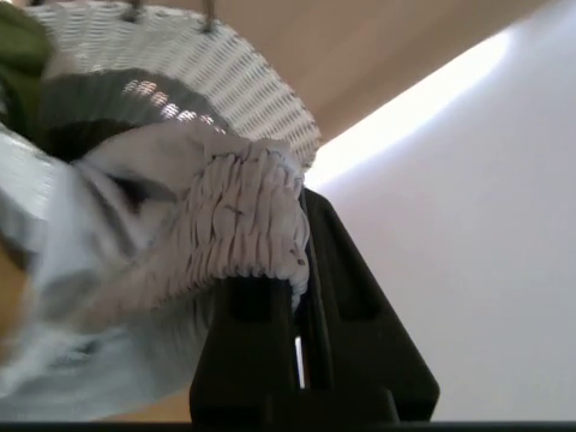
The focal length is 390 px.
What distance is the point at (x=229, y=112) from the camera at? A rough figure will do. Roughly 0.75 meters
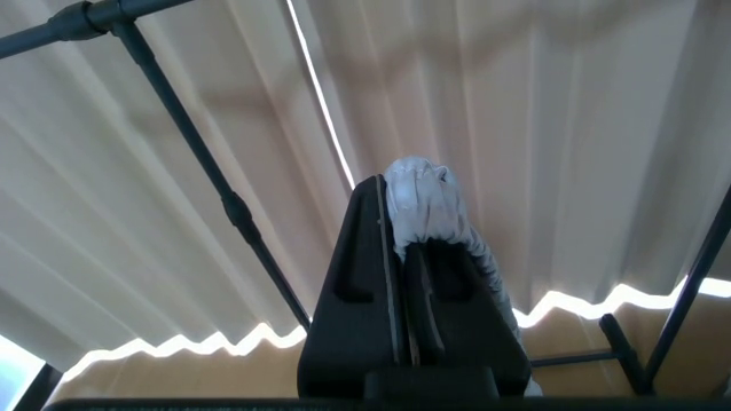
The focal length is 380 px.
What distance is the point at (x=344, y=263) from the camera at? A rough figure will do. Roughly 0.10 meters
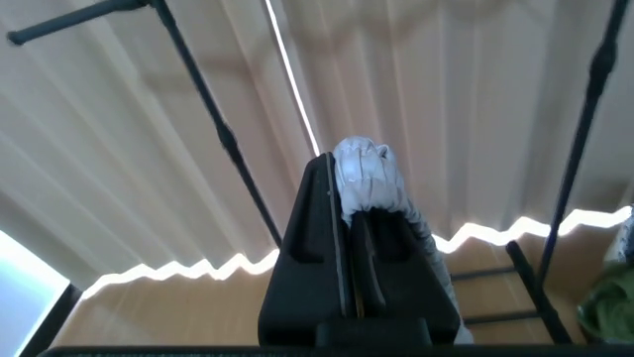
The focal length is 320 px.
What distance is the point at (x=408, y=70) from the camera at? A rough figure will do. Roughly 0.89 meters
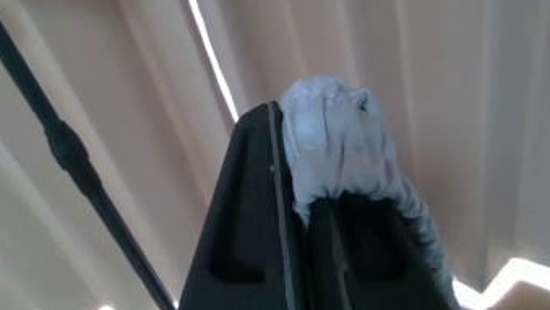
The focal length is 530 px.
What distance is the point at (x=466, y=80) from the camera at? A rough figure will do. Roughly 0.84 meters
